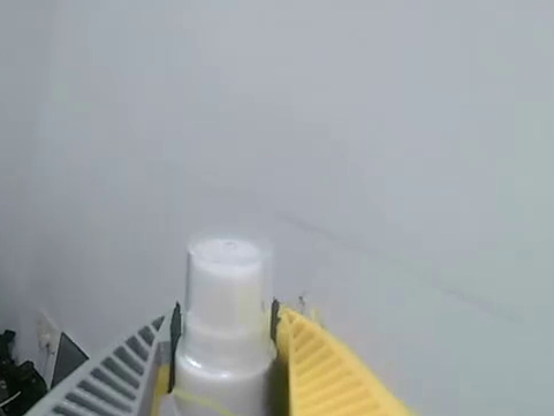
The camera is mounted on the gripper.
Is the spot at (145, 84) located more distant from the camera compared to the spot at (442, 110)? (yes/no)
Answer: Yes.
Camera distance of the spot at (100, 70)? Reply in plain English.
Answer: 0.896 m, roughly.
At what distance from the camera does the spot at (478, 242) appear? Reply in plain English.
Answer: The depth is 0.498 m.
Nearer to camera: the spot at (55, 90), or the spot at (275, 121)? Reply in plain English.
Answer: The spot at (275, 121) is closest.
What's the distance between the spot at (145, 84) and the spot at (100, 70)? Reply in plain English.
Answer: Roughly 0.129 m in a straight line.
Work out how far the spot at (291, 174) is from the camera's viewpoint. Reply in plain English.
Answer: It's 0.639 m away.
Determine the distance from the spot at (55, 90) to the spot at (275, 121). Reply in plain English.
Answer: Straight line: 0.553 m.
I need the actual distance from the spot at (442, 110) to the spot at (478, 242), not the on-screen one. Reply in plain English.
Answer: Roughly 0.129 m.
